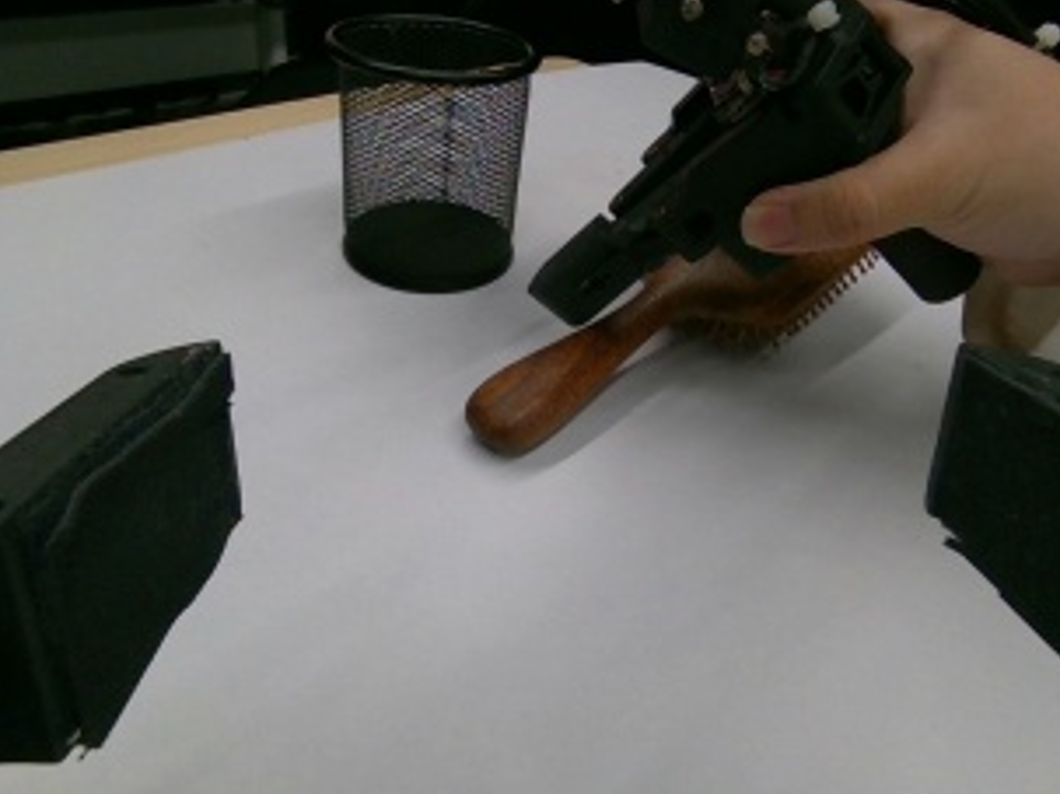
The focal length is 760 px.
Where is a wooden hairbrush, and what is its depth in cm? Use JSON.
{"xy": [701, 295], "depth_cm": 31.1}
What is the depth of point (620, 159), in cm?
50.5
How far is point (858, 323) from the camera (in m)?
0.37
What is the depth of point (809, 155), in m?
0.22
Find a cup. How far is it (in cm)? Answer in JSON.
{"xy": [414, 103], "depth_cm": 29.3}
